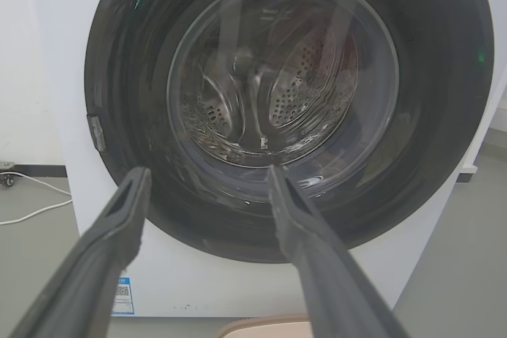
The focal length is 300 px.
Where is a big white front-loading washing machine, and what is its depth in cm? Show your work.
Location: (294, 56)
Edge pixels: (60, 130), (475, 130)
Size in the image = 475 - 60 = 415 px
Real size: about 54.3 cm
Distance from the camera = focal length * real size / size in the image = 300 * 54.3 / 415 = 39.3 cm
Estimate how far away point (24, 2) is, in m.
0.84
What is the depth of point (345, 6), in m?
0.36
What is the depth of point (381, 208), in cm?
42.9
